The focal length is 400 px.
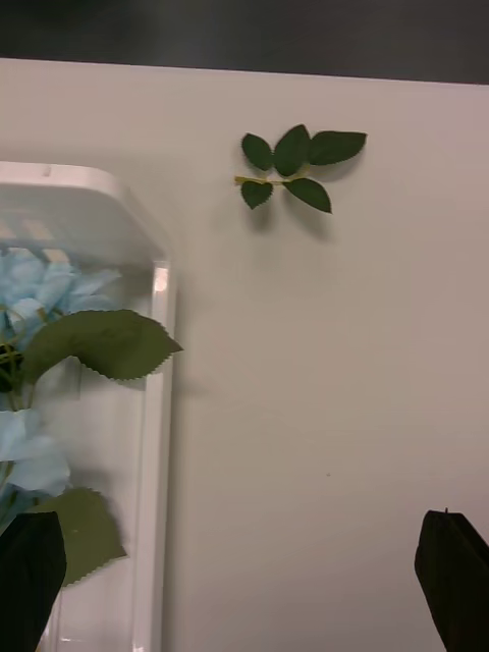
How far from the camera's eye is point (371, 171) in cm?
38.8

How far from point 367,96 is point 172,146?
0.679 ft

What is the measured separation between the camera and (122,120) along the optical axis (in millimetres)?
374

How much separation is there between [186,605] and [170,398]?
0.157 meters

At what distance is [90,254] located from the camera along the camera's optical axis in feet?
0.961

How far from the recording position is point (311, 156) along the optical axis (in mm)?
378

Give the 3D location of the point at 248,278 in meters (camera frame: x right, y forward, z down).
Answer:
(0.005, 0.355, -0.042)

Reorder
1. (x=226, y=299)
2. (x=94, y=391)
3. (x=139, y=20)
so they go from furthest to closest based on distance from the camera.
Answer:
1. (x=139, y=20)
2. (x=226, y=299)
3. (x=94, y=391)

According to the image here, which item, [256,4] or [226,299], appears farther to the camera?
[256,4]

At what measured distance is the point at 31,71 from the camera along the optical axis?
0.375 metres

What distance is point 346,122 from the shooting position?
1.303 ft

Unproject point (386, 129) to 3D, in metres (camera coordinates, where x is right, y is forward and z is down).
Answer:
(0.146, 0.400, -0.198)

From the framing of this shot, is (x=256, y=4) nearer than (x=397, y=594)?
No

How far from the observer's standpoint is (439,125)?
407mm

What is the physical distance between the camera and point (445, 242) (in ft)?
1.249

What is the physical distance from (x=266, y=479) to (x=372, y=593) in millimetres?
122

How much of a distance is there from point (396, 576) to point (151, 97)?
18.77 inches

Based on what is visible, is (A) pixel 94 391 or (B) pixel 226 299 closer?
(A) pixel 94 391

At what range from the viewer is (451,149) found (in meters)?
0.402

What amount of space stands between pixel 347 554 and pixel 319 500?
0.047 metres

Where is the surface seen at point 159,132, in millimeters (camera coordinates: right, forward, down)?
(-78, 375, -183)

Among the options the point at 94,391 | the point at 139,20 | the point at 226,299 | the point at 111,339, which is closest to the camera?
the point at 111,339

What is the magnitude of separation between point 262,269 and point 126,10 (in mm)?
1436
